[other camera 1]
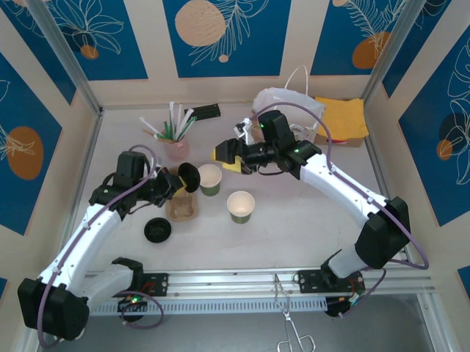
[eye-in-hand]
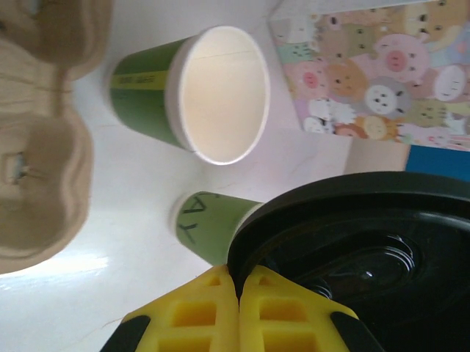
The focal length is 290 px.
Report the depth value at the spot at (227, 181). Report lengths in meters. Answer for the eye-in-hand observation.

0.380 metres

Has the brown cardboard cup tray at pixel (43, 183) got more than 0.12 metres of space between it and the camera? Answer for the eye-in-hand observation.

yes

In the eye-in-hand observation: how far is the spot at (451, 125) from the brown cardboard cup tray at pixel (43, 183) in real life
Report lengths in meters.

0.431 metres

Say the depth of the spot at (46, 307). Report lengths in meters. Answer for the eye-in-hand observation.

0.230 metres

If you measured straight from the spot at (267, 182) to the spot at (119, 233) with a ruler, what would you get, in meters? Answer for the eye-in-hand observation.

0.253 metres

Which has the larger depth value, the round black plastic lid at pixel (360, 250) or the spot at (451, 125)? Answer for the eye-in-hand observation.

the spot at (451, 125)

